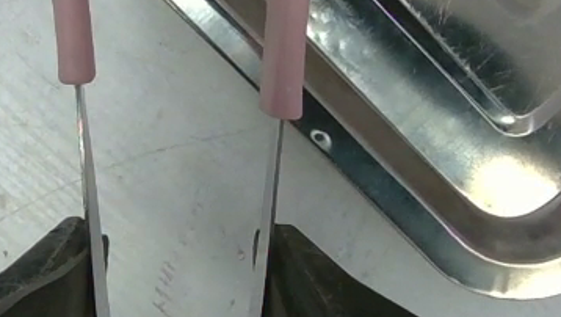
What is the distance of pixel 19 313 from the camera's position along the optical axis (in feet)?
0.282

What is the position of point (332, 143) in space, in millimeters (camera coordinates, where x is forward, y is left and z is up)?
(198, -14, 4)

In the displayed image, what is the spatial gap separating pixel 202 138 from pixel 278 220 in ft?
0.110

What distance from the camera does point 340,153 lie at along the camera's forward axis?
0.199m

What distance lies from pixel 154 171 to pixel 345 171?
56 mm

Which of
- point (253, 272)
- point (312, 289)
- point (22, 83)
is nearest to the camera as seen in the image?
point (312, 289)

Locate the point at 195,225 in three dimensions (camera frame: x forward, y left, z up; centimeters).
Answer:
(20.5, 2.6, -2.0)

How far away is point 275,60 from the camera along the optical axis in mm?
115

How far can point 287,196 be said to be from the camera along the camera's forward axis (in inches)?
8.10

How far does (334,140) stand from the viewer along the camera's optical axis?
0.649 ft

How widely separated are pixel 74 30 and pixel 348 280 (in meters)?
0.061

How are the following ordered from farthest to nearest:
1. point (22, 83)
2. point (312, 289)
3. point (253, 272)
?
point (253, 272), point (22, 83), point (312, 289)

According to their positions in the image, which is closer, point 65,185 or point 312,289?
point 312,289

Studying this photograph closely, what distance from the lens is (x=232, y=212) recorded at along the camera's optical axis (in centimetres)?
20.5

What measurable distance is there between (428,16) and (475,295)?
0.285ft

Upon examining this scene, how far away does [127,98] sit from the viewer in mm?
194

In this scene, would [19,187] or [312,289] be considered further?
[19,187]

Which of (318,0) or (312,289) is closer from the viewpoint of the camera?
(312,289)

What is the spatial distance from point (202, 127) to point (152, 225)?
0.110 ft

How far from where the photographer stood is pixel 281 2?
0.369 feet

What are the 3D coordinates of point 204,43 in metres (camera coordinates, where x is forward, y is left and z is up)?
(0.193, 0.022, 0.033)

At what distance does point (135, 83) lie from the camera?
0.633 ft

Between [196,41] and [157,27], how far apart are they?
0.039 feet
